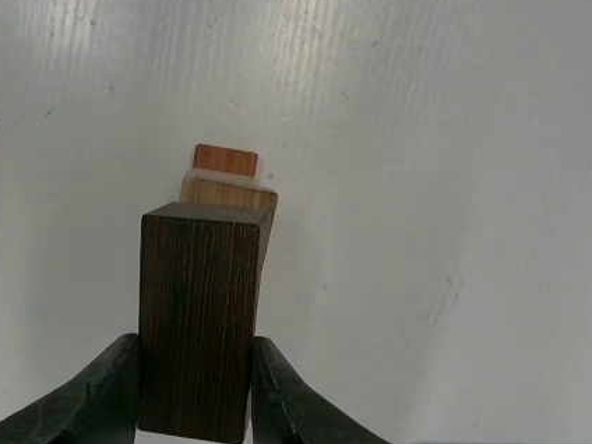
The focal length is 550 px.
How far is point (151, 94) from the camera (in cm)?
26.4
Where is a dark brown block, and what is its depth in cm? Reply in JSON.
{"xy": [201, 250], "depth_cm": 13.7}
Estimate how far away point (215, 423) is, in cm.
14.7
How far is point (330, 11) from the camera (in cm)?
25.4
